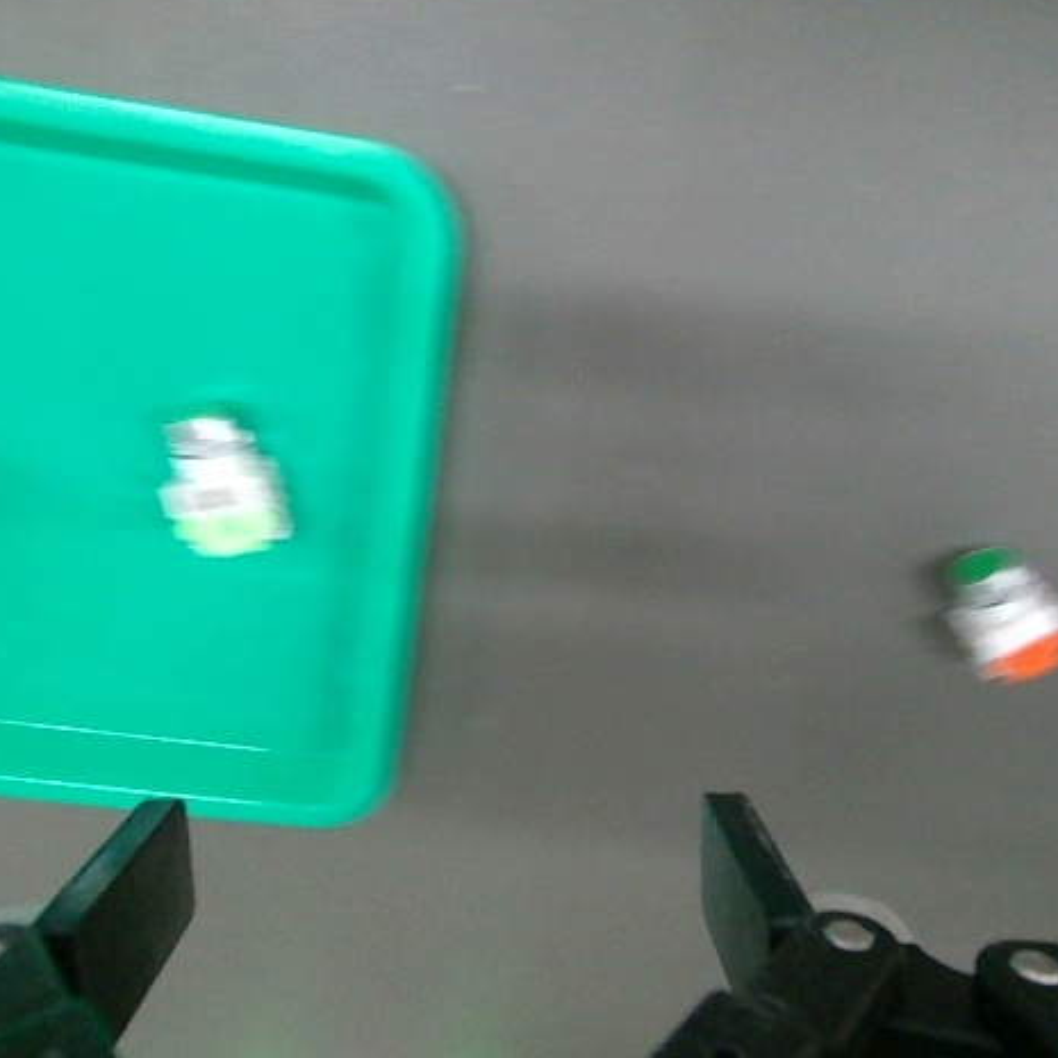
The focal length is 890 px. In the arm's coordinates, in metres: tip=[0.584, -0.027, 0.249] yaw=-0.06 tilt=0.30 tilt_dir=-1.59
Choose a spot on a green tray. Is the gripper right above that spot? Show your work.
Green tray: pixel (26, 274)
Going straight down, the gripper lands at: (474, 442)
Offset right in the picture ≈ -0.184 m
Offset up in the picture ≈ 0.079 m
Picture right, in the arm's axes = (cos(yaw), sin(yaw)) = (cos(-0.06), sin(-0.06)) = (0.998, -0.060)
Picture up, in the arm's axes = (-sin(yaw), cos(yaw)) = (0.060, 0.998)
Move = offset right · picture right + offset up · picture up = -0.184 · (0.998, -0.060) + 0.079 · (0.060, 0.998) = (-0.179, 0.090) m
Target = tip + move = (0.584, -0.027) + (-0.179, 0.090) = (0.405, 0.063) m
Length of the move = √((-0.179)² + 0.090²) = 0.200 m
Lined up (within 0.02 m)? 0.200 ≥ 0.02, so no
